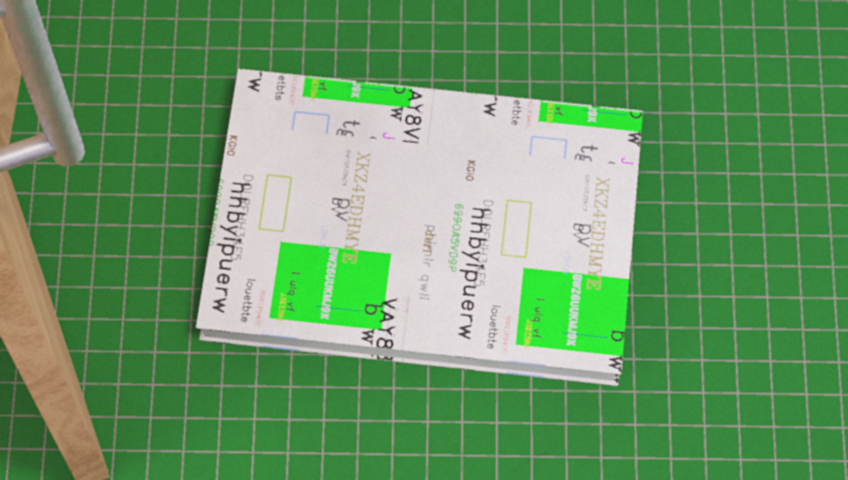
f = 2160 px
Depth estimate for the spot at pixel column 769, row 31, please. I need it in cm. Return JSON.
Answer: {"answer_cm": 104.5}
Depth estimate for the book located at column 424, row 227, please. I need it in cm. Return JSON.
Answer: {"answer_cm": 98.7}
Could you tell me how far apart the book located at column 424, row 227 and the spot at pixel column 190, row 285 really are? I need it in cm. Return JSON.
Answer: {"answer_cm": 11.1}
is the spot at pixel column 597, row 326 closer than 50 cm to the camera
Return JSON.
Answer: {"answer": false}
